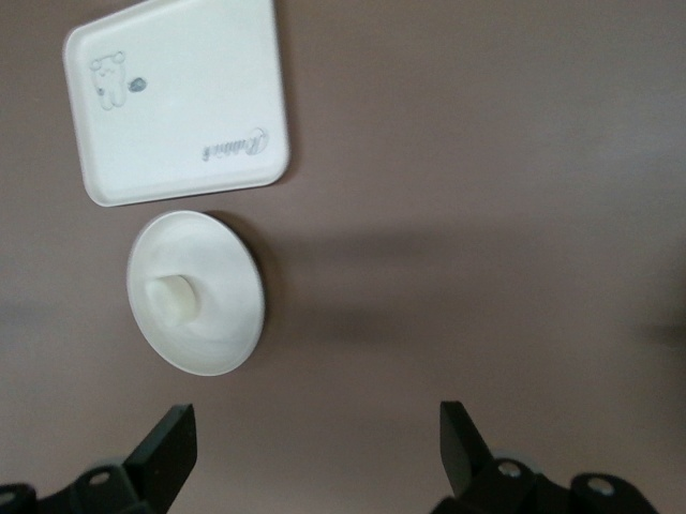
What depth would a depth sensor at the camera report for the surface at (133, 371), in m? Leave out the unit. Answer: 0.58
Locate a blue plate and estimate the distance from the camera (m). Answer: No blue plate visible
